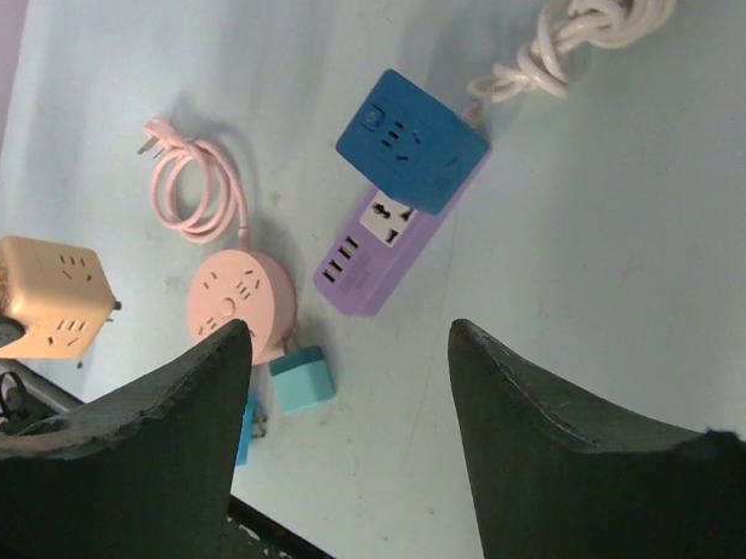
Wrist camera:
Question: If the purple power strip is pushed straight away from the beige cube socket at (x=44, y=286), which way does the purple power strip slide in the image, right or left?
Answer: right

Question: Sweeping a vertical line from the image's left edge toward its right, would it reach the beige cube socket before the purple power strip?
Answer: yes

